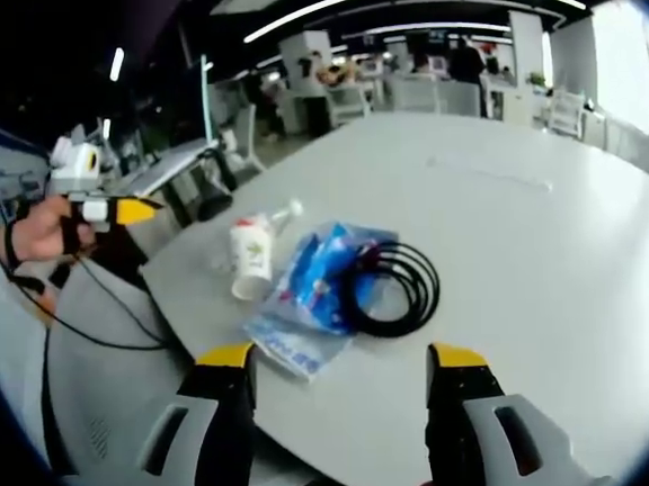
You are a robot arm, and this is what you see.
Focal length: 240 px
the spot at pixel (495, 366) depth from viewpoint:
6.4 inches
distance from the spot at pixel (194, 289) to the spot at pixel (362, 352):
11.1 inches
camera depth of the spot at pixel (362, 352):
8.5 inches
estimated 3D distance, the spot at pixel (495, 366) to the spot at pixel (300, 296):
8.2 inches
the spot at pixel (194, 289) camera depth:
13.6 inches
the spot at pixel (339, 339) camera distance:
8.9 inches
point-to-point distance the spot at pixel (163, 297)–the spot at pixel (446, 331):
16.9 inches
